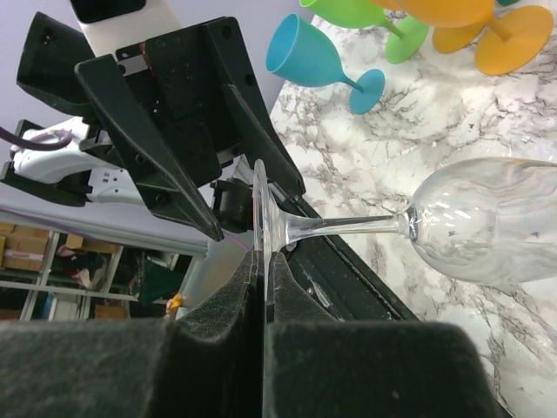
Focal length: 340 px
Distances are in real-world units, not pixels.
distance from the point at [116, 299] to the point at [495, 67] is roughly 108 in
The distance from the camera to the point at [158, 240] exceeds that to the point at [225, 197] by 12 in.
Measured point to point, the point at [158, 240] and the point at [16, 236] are 71 in apart.
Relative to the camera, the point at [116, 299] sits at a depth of 100 in.
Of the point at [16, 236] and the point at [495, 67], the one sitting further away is the point at [16, 236].
